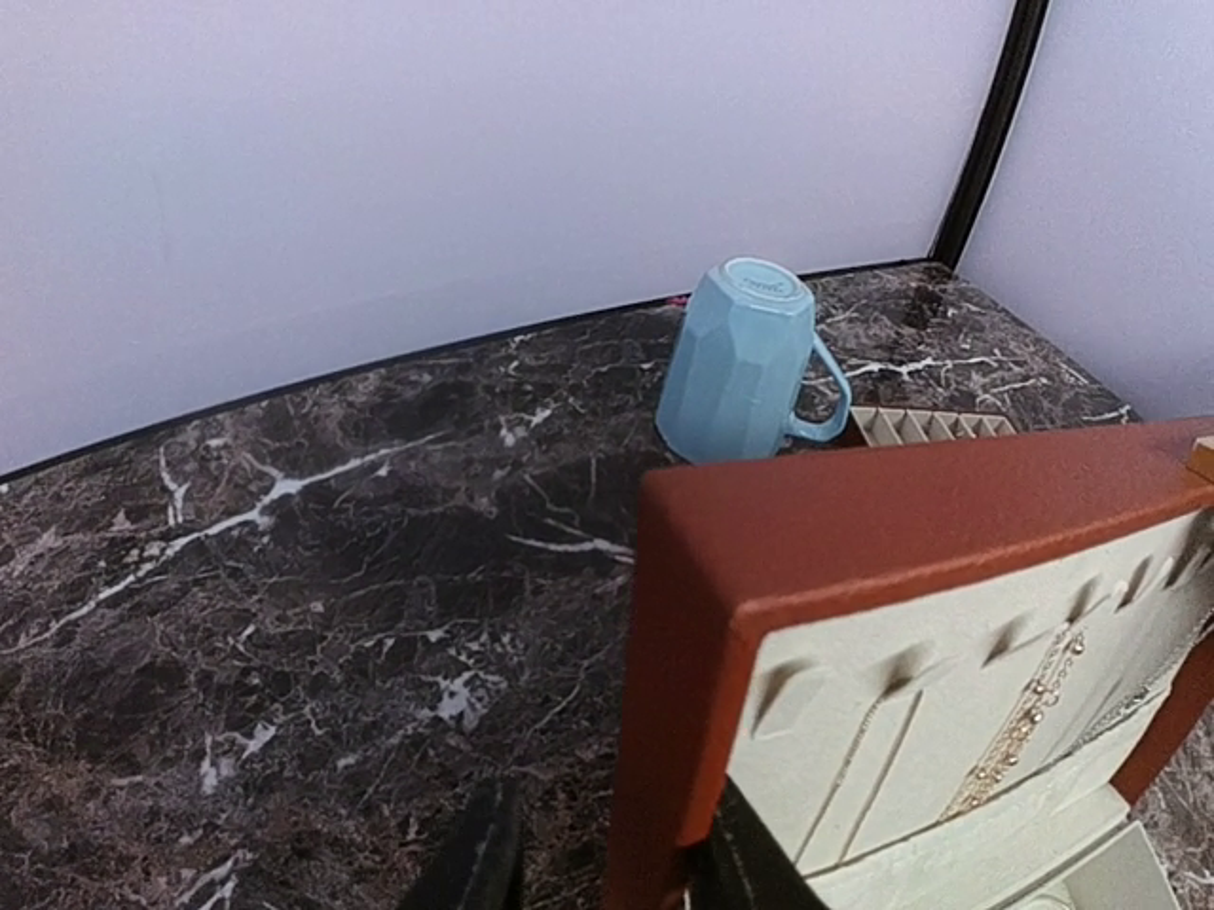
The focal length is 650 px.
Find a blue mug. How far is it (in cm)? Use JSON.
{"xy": [748, 340], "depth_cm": 33.0}
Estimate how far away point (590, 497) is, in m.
0.361
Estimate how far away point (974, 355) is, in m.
0.543
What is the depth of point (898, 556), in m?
0.063
